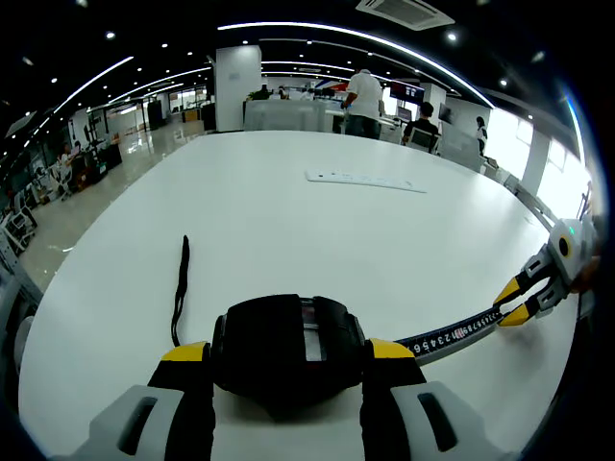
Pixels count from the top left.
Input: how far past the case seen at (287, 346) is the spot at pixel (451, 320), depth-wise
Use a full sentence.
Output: The spot at pixel (451, 320) sits deeper in the scene than the case seen at (287, 346), by 94 mm.
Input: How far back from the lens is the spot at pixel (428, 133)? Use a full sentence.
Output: The spot at pixel (428, 133) has a depth from the camera of 2229 mm.
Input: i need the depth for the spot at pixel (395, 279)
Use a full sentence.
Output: Relative to the camera, the spot at pixel (395, 279) sits at a depth of 211 mm.
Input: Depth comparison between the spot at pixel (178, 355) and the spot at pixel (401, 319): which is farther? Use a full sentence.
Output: Of the pair the spot at pixel (178, 355) and the spot at pixel (401, 319), the one farther out is the spot at pixel (401, 319).
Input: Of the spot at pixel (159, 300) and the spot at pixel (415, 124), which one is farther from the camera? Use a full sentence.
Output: Comparing the spot at pixel (159, 300) and the spot at pixel (415, 124), the more distant object is the spot at pixel (415, 124).
